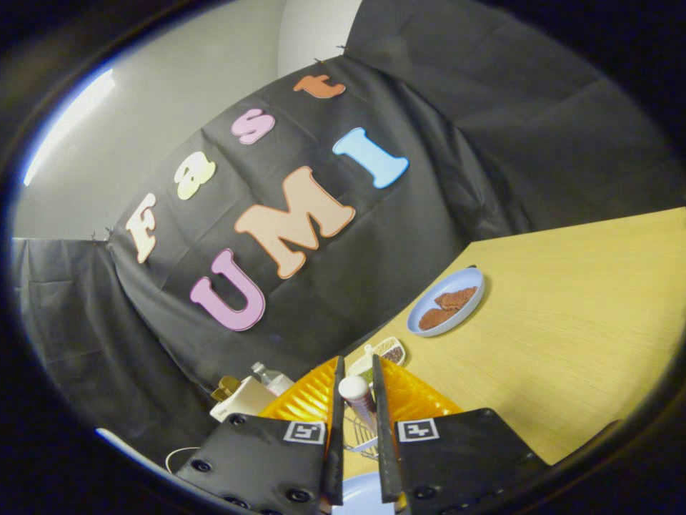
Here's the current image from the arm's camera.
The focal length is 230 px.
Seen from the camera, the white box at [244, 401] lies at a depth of 41.8 cm.
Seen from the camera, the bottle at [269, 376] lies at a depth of 43.6 cm.
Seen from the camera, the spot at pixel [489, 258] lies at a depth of 50.0 cm.
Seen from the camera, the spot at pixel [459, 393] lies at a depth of 21.6 cm.
